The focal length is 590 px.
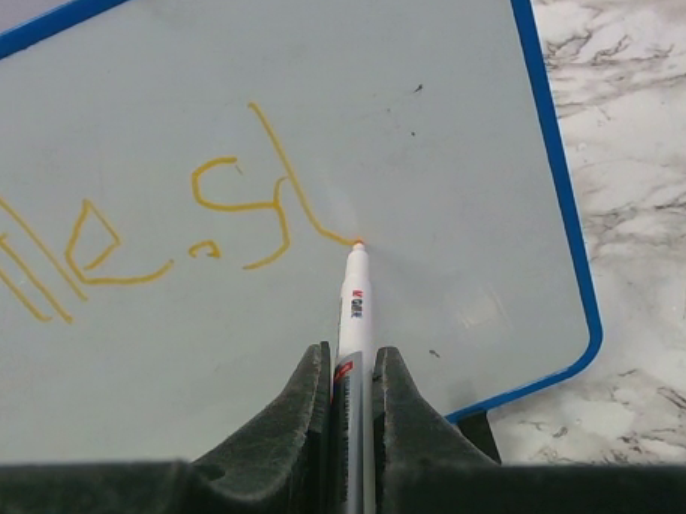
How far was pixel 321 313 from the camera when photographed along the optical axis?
23.3 cm

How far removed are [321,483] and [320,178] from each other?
0.13 metres

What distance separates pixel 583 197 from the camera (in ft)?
1.09

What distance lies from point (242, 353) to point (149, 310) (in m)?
0.04

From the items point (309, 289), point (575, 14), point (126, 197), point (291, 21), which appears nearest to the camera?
point (291, 21)

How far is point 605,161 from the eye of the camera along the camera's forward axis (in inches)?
13.43

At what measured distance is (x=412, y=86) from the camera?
19.4 cm

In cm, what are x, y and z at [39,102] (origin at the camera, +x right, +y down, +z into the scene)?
(-9.3, -4.7, 18.9)

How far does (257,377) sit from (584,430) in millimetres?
150

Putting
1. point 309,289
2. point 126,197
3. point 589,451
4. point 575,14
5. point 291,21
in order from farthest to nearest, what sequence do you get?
1. point 575,14
2. point 589,451
3. point 309,289
4. point 126,197
5. point 291,21

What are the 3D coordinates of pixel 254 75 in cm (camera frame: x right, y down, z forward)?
(-2.7, -5.6, 18.9)

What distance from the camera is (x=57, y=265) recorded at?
214mm

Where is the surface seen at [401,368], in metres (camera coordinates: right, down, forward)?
(0.013, 0.025, 0.128)

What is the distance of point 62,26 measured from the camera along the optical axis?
0.588ft

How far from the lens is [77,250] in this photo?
21.2 centimetres

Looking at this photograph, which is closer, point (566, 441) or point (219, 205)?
point (219, 205)

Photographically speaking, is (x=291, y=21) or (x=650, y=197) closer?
(x=291, y=21)

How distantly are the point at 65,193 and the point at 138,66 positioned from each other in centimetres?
5.0

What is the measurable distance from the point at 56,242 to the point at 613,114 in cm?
31.8

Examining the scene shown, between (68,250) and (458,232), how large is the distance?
14.0cm

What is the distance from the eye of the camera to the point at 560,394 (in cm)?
27.3

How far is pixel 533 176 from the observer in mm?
212
